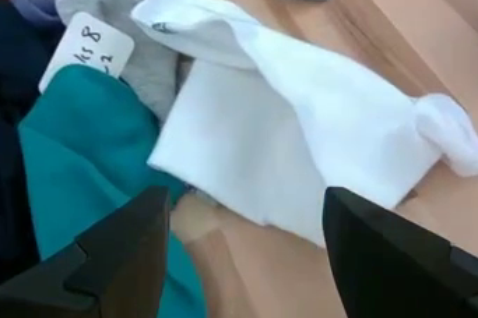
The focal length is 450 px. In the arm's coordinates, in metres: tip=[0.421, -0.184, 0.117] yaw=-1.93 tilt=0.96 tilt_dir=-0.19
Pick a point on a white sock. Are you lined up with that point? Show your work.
White sock: pixel (302, 124)
Going straight down, the gripper lands at: (287, 303)
Error right in the image ~ 0.015 m
Error up in the image ~ 0.056 m
Image right, in the arm's axes = (cos(yaw), sin(yaw)) = (cos(-1.93), sin(-1.93)) = (-0.352, -0.936)
Image up, in the arm's axes = (-sin(yaw), cos(yaw)) = (0.936, -0.352)
Move = error right * image right + error up * image up = 0.015 * (-0.352, -0.936) + 0.056 * (0.936, -0.352) = (0.047, -0.034) m
Goal = tip + move = (0.421, -0.184) + (0.047, -0.034) = (0.468, -0.218) m
Distance to move = sqrt(0.047**2 + (-0.034)**2) = 0.058 m
Lined up (within 0.02 m)? 0.058 >= 0.02, so no
